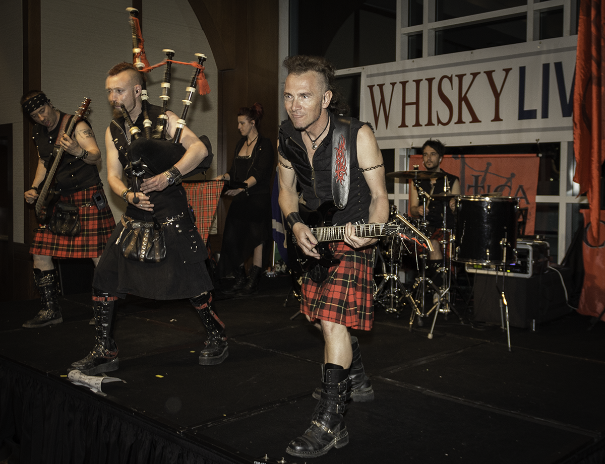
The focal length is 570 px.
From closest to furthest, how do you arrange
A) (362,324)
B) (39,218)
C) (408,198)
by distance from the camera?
(362,324), (39,218), (408,198)

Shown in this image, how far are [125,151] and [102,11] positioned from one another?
436 centimetres

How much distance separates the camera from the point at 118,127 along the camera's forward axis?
329 centimetres

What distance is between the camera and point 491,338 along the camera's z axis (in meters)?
4.49

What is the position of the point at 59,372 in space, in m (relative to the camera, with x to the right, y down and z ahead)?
(-1.43, 0.82, 3.34)

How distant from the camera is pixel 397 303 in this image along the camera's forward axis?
527 centimetres

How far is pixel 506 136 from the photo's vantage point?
602 centimetres

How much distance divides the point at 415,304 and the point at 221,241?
12.0 feet

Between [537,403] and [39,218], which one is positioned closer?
[537,403]

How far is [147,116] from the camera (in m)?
3.30

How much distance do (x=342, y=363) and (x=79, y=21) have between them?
18.8 ft

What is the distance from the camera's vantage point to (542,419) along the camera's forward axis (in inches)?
110

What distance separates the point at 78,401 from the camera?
3092 millimetres

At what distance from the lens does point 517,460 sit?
2.32m

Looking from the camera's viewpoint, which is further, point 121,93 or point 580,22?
point 580,22

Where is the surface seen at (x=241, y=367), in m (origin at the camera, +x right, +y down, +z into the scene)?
(-0.38, 0.85, 3.59)

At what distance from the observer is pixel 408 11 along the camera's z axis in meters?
7.00

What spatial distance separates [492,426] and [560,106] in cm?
400

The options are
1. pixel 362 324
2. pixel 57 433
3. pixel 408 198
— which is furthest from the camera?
pixel 408 198

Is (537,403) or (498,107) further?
(498,107)

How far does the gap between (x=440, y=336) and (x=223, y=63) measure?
4980 millimetres

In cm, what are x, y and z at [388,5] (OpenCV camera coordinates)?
(109, -287, 720)

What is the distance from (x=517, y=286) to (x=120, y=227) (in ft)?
11.0
